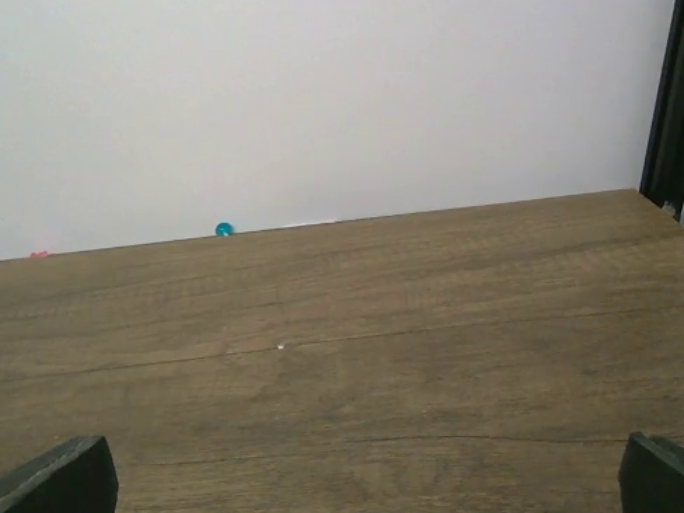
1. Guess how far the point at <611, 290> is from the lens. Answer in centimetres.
35 centimetres
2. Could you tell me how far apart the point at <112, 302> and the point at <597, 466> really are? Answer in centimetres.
34 centimetres
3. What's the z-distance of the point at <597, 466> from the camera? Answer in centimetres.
23 centimetres
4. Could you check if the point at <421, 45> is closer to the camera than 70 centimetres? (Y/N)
Y
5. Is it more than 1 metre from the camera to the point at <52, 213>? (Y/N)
N
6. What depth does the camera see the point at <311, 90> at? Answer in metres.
0.47 metres
